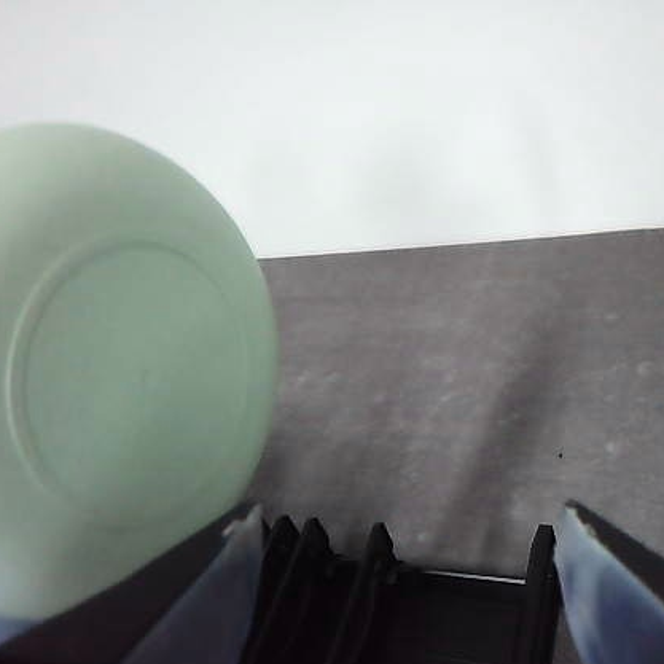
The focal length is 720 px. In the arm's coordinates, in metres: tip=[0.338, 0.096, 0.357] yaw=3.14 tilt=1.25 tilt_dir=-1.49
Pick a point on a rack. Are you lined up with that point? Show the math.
Rack: at (448, 639)
Where the gripper would land if lowered straight down: below the picture
Offset right in the picture ≈ -0.050 m
Offset up in the picture ≈ 0.166 m
Picture right, in the arm's axes = (cos(yaw), sin(yaw)) = (cos(3.14), sin(3.14)) = (-1.000, 0.002)
Picture up, in the arm's axes = (-sin(yaw), cos(yaw)) = (-0.002, -1.000)
Move = offset right × picture right + offset up × picture up = -0.050 × (-1.000, 0.002) + 0.166 × (-0.002, -1.000) = (0.050, -0.166) m
Goal = tip + move = (0.338, 0.096) + (0.050, -0.166) = (0.388, -0.070) m
Length of the move = √(0.050² + (-0.166)²) = 0.173 m
Lined up (within 0.02 m)? 0.173 ≥ 0.02, so no
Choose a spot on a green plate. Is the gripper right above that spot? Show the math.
Green plate: at (83, 367)
Where the gripper would land if lowered straight down: below the picture
Offset right in the picture ≈ -0.124 m
Offset up in the picture ≈ 0.111 m
Picture right, in the arm's axes = (cos(yaw), sin(yaw)) = (cos(3.14), sin(3.14)) = (-1.000, 0.002)
Picture up, in the arm's axes = (-sin(yaw), cos(yaw)) = (-0.002, -1.000)
Move = offset right × picture right + offset up × picture up = -0.124 × (-1.000, 0.002) + 0.111 × (-0.002, -1.000) = (0.124, -0.111) m
Goal = tip + move = (0.338, 0.096) + (0.124, -0.111) = (0.462, -0.015) m
Length of the move = √(0.124² + (-0.111)²) = 0.166 m
Lined up (within 0.02 m)? 0.166 ≥ 0.02, so no
